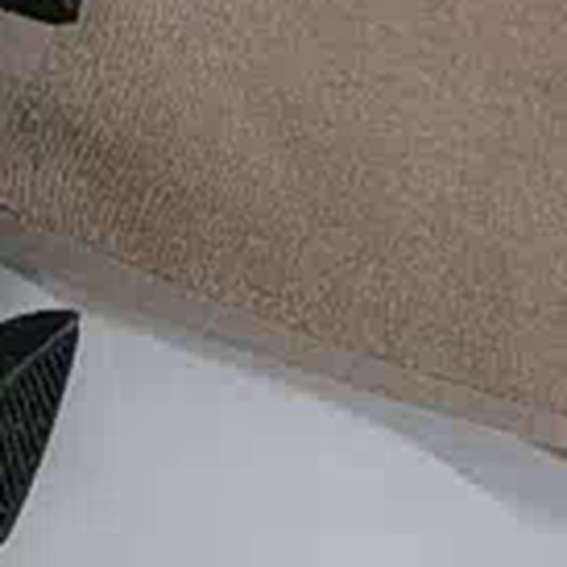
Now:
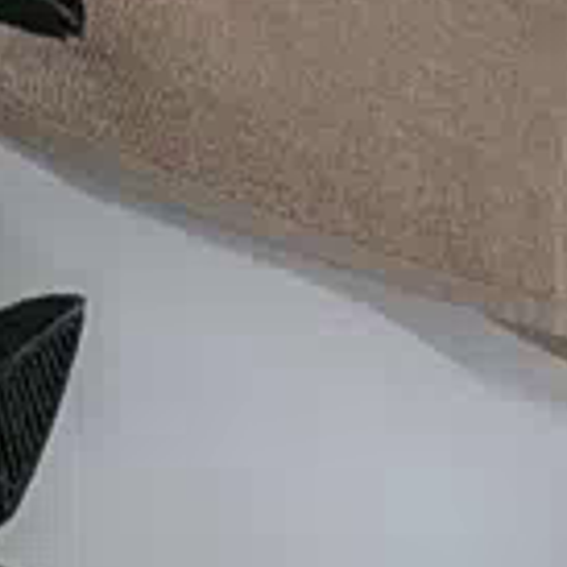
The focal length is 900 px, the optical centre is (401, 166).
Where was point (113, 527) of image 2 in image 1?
out of view
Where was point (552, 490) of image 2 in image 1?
out of view
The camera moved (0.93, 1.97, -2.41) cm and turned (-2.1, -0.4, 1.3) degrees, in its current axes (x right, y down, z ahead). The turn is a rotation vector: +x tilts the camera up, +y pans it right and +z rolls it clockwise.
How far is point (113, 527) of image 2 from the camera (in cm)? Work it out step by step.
Same point in image 1: out of view, so can't triangulate
Depth ≈ 22.2 cm
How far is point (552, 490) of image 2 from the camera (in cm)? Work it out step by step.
Same point in image 1: out of view, so can't triangulate
Depth ≈ 32.2 cm
